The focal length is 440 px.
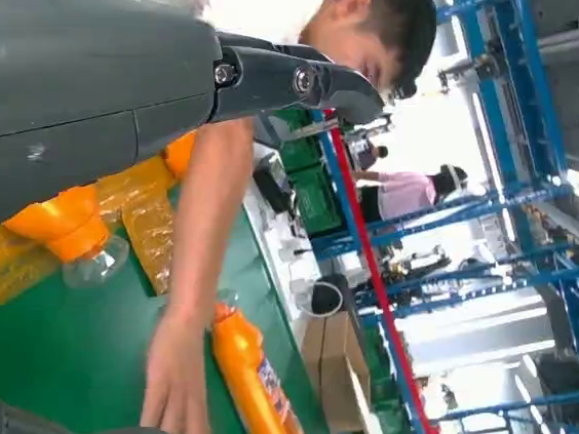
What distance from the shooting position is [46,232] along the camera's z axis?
0.352 m

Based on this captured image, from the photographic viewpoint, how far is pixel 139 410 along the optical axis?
454 mm

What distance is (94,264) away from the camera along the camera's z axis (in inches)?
15.30

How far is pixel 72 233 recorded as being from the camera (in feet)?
1.194

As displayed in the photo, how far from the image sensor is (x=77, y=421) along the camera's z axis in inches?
14.71

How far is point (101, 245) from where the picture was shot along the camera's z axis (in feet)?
1.286
